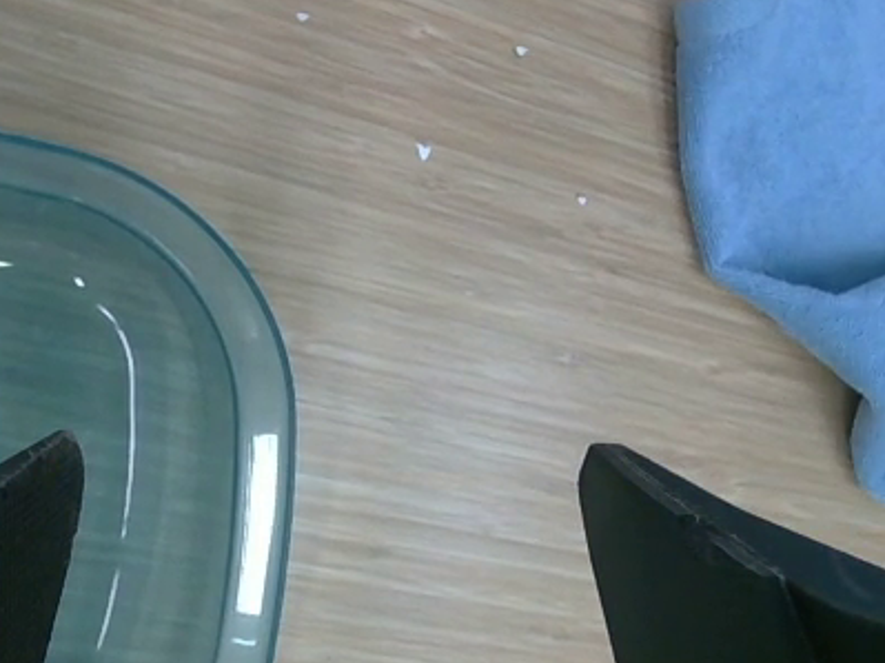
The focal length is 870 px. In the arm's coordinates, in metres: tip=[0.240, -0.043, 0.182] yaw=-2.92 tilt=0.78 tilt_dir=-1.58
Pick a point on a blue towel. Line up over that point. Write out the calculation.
Blue towel: at (868, 176)
Going straight down, the gripper lands at: (266, 377)
Offset right in the picture ≈ 0.262 m
Offset up in the picture ≈ 0.066 m
Picture right, in the arm's axes = (cos(yaw), sin(yaw)) = (cos(-2.92), sin(-2.92)) = (-0.976, -0.220)
Picture up, in the arm's axes = (-sin(yaw), cos(yaw)) = (0.220, -0.976)
Move = offset right × picture right + offset up × picture up = 0.262 × (-0.976, -0.220) + 0.066 × (0.220, -0.976) = (-0.241, -0.122) m
Goal = tip + move = (0.240, -0.043) + (-0.241, -0.122) = (-0.001, -0.165) m
Distance to move = √((-0.241)² + (-0.122)²) = 0.270 m
Already lined up (within 0.02 m)? 0.270 ≥ 0.02, so no
